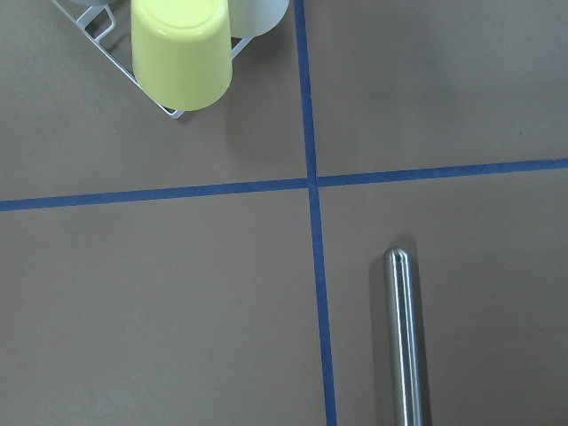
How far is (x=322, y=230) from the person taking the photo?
1.304 feet

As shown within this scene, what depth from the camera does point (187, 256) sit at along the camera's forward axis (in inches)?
15.66

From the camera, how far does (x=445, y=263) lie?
1.297 ft

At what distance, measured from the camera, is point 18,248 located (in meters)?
0.400

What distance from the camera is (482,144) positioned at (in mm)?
398

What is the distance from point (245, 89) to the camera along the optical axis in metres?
0.402

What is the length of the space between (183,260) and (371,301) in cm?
18.5

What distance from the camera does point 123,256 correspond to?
0.398 m

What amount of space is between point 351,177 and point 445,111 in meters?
0.112

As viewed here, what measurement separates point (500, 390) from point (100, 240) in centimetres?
40.9

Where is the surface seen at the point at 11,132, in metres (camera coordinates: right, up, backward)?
(-0.268, 0.081, -0.403)

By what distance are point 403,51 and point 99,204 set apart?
12.99 inches

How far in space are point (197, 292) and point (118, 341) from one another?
89mm

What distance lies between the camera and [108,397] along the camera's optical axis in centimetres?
39.5

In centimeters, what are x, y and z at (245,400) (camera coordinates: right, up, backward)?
(-3.7, -17.7, -39.3)

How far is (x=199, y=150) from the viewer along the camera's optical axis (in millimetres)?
401

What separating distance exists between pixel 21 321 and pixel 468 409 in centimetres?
43.7

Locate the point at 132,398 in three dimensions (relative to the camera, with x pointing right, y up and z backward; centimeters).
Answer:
(-14.5, -17.6, -39.4)
